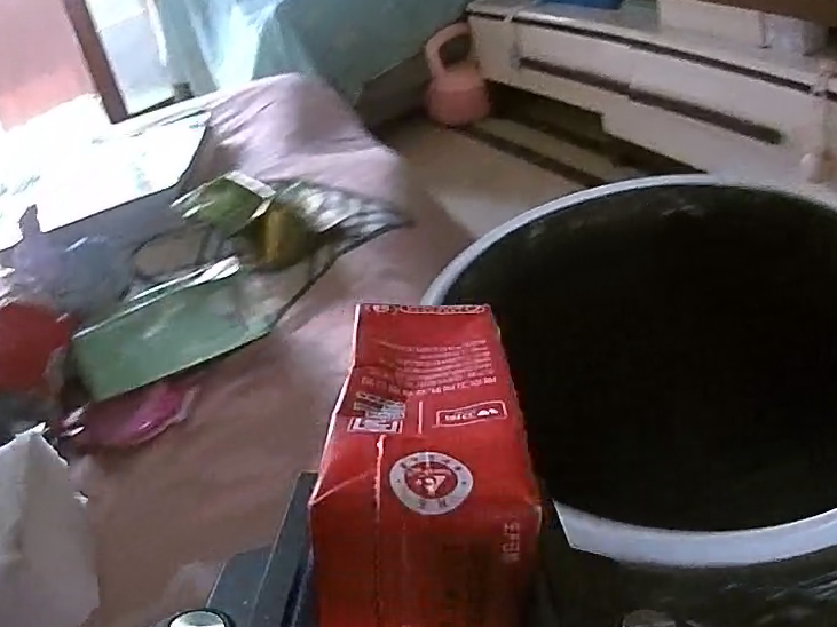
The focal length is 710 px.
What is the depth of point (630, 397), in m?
0.33
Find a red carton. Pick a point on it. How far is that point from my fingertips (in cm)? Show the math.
Where the fingertips would meet: pixel (419, 508), depth ≈ 12.9 cm
Red carton: pixel (428, 500), depth ≈ 9.1 cm
Ahead = object depth − fingertip depth = 9.1 − 12.9 = -3.8 cm
Right of the fingertips ≈ 0.1 cm
Down from the fingertips ≈ -1.2 cm
Distance = √(ahead² + right² + down²) = √((-3.8)² + 0.1² + (-1.2)²) = 4.0 cm
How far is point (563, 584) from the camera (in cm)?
8.6
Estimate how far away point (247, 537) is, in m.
0.23
